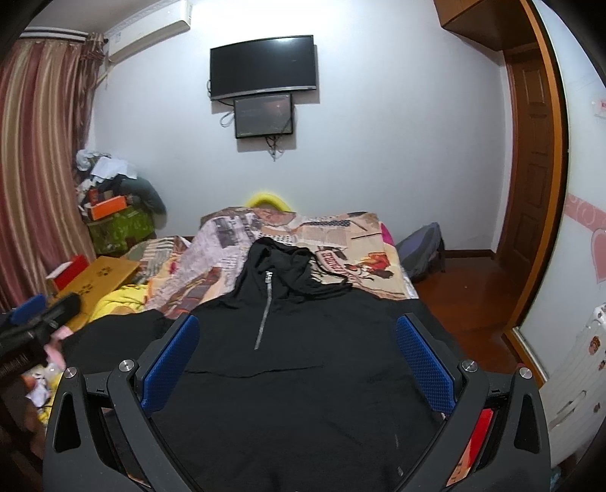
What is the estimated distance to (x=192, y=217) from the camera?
5.700ft

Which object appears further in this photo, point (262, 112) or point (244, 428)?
point (262, 112)

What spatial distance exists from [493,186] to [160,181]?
2813 mm

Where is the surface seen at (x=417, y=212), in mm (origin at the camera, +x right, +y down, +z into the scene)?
(939, -290, 1622)

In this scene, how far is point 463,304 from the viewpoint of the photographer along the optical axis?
1205mm

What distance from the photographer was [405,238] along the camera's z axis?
5.607 feet

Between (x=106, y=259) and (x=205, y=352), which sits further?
(x=106, y=259)

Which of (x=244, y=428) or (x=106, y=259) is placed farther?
(x=106, y=259)

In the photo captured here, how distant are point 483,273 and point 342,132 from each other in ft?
5.202

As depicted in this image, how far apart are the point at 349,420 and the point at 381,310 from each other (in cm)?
23.8

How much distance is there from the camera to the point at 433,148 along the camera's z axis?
4.587 ft

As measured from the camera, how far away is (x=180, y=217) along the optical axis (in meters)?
1.741

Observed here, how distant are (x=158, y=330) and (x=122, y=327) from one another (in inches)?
4.10

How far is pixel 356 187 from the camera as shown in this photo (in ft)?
5.180

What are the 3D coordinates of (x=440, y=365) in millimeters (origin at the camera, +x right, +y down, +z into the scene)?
(53, 42, 66)

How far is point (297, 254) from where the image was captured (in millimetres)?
615

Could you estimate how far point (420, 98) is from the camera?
4.085 ft
